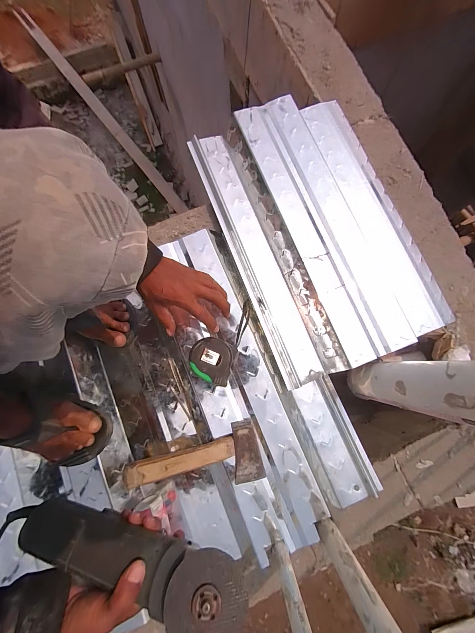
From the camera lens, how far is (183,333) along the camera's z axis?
491 millimetres

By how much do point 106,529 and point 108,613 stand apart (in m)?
0.073

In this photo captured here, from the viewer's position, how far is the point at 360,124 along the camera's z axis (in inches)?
24.80

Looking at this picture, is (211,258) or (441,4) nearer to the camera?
(211,258)

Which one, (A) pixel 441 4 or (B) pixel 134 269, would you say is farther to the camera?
(A) pixel 441 4

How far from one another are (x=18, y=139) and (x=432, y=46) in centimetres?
184.8

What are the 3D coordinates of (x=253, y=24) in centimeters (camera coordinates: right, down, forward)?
(4.9, -91.2, 80.3)

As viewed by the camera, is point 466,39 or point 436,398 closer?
point 436,398

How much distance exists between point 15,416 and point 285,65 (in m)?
1.093

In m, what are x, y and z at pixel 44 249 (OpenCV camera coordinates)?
(-0.095, -0.033, 0.126)

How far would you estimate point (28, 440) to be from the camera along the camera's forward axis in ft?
1.371

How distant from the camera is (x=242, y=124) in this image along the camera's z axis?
1.854ft

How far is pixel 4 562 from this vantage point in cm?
44.1

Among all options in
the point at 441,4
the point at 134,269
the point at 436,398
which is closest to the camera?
the point at 134,269

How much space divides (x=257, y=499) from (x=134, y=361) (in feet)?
1.124

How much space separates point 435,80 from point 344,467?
1.897m

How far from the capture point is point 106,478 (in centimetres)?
46.3

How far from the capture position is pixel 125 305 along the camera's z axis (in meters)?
0.535

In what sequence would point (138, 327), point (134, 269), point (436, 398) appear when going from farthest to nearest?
1. point (138, 327)
2. point (436, 398)
3. point (134, 269)

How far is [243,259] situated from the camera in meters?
0.556

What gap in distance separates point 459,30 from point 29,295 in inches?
73.89

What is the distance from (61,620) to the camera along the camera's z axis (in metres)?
0.277

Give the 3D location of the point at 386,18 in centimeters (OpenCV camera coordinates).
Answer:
(63.5, -126.7, 109.3)
